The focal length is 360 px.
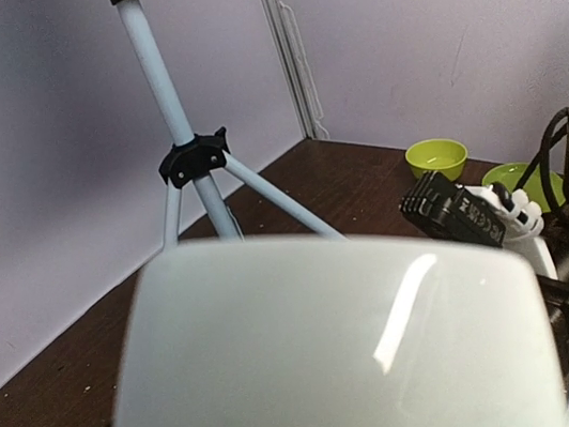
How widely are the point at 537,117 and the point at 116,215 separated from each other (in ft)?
2.73

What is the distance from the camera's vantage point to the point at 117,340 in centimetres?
51.4

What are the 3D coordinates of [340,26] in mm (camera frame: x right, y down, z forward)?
(127, -426, 740)

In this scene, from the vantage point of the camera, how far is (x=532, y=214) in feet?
0.48

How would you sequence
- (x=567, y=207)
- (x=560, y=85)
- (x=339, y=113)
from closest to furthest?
(x=567, y=207), (x=560, y=85), (x=339, y=113)

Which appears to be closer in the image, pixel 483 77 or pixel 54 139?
pixel 54 139

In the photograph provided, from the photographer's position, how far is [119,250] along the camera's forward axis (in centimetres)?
65.8

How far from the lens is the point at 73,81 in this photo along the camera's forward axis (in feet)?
1.75

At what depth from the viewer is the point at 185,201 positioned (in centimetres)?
74.3

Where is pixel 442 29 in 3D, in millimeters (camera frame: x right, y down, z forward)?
(305, -356, 590)

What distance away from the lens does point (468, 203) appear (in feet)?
0.49

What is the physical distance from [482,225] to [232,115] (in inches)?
28.20

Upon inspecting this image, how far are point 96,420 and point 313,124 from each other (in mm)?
845

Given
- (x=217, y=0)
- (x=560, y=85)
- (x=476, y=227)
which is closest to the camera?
(x=476, y=227)

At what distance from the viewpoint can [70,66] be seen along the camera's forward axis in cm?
52.4

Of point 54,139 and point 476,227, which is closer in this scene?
point 476,227

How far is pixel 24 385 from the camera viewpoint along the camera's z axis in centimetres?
47.2

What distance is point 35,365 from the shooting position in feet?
1.66

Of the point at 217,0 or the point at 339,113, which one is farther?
the point at 339,113

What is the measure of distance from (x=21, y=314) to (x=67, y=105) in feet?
1.28

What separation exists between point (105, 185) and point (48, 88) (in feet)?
0.69

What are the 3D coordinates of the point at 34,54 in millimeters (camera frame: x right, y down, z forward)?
(-425, -271, 471)

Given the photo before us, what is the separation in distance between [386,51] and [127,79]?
535 mm
